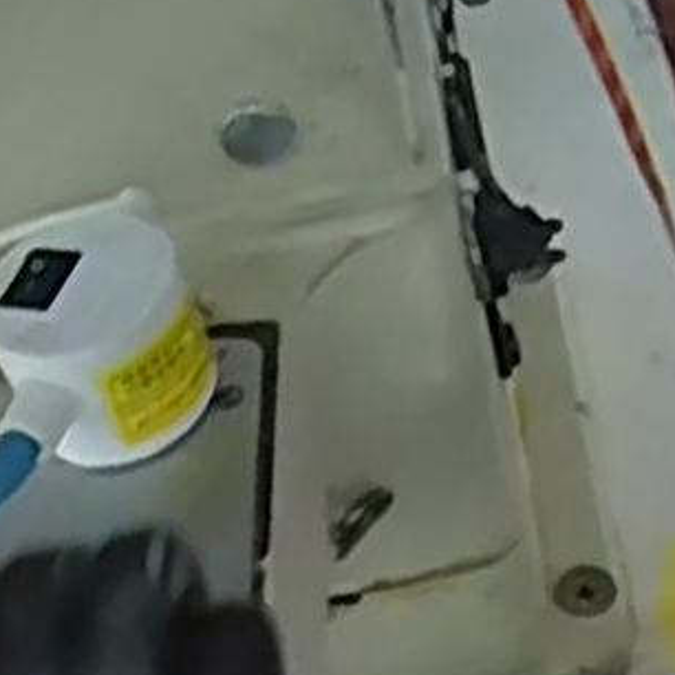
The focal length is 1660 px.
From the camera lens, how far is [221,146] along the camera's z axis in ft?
1.079

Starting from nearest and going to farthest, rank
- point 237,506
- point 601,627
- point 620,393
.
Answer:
1. point 237,506
2. point 601,627
3. point 620,393

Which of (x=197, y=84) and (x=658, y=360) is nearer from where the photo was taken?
(x=197, y=84)

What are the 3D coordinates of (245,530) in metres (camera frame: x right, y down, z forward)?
(-0.016, 0.033, 0.292)

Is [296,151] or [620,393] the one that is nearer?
[296,151]

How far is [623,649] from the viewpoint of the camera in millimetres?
440

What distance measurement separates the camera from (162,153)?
1.077 feet

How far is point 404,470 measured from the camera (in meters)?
0.367

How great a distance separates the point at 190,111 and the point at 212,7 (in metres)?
0.026

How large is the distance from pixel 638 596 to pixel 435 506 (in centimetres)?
10.0

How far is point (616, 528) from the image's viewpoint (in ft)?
1.513

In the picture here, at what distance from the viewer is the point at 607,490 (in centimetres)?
46.9

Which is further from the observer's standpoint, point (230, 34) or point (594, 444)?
point (594, 444)

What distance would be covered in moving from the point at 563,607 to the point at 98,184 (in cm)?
18.6

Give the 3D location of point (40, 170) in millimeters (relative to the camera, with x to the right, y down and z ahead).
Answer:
(-58, -33, 328)

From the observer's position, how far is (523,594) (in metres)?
0.443

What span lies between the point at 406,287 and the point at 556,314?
0.531 ft

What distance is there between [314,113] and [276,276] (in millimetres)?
35

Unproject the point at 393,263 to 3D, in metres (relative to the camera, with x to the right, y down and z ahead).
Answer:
(0.012, -0.015, 0.343)

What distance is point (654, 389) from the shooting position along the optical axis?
1.624 feet

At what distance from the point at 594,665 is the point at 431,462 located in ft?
0.321

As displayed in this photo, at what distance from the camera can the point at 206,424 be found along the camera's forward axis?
0.309m

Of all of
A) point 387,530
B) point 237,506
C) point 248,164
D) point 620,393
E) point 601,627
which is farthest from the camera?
point 620,393
